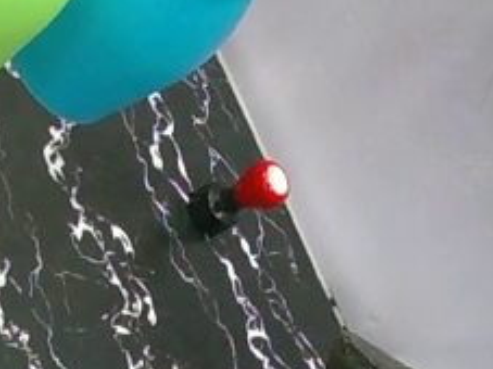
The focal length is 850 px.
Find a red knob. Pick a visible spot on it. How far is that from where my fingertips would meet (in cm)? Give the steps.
Where the fingertips would meet: at (125, 350), depth ≈ 14.9 cm
Red knob: at (266, 187), depth ≈ 64.0 cm
Ahead = object depth − fingertip depth = 64.0 − 14.9 = 49.1 cm
Right of the fingertips ≈ 9.9 cm
Down from the fingertips ≈ -6.0 cm
Distance = √(ahead² + right² + down²) = √(49.1² + 9.9² + (-6.0)²) = 50.4 cm
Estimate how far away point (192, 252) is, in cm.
66.9
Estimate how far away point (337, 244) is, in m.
0.803
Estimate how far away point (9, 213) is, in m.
0.560
